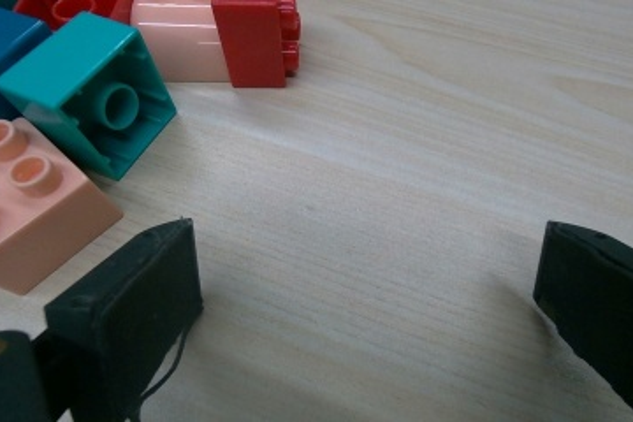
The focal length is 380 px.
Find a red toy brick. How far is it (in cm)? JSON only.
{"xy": [257, 21], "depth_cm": 11.3}
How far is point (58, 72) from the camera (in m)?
0.093
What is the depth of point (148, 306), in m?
0.065
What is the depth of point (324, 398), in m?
0.090
